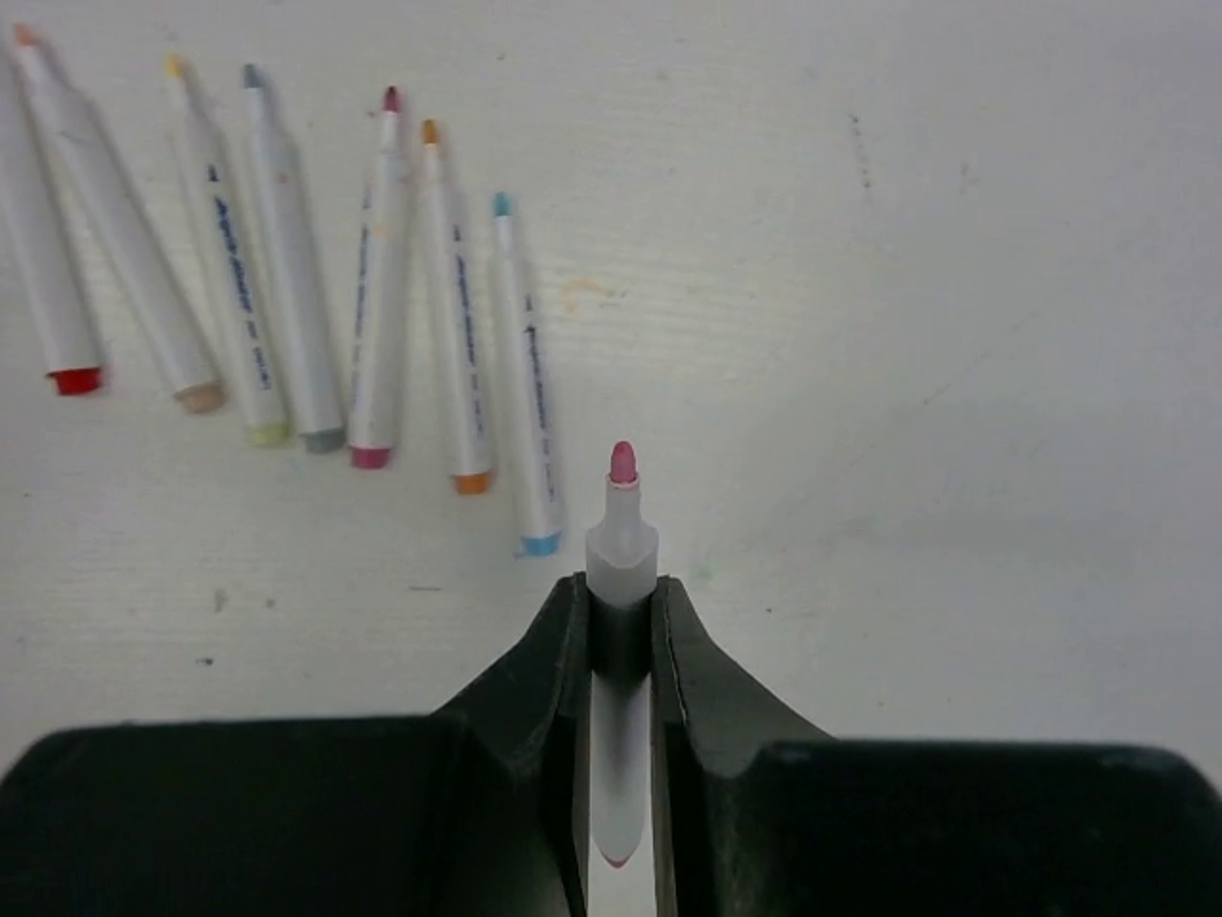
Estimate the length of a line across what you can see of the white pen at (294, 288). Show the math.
Actual size: about 10.8 cm
Endpoints: (262, 82), (321, 452)
Apparent size = sqrt((321 - 262)^2 + (452 - 82)^2) = 375 px
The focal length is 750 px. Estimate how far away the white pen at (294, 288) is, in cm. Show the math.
Depth = focal length * actual size / apparent size = 750 * 10.8 / 375 = 21.6 cm
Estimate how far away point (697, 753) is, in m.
0.068
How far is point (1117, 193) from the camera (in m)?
0.264
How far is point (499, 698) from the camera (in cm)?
8.7
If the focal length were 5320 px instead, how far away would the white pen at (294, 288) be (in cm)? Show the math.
Depth = focal length * actual size / apparent size = 5320 * 10.8 / 375 = 153.2 cm
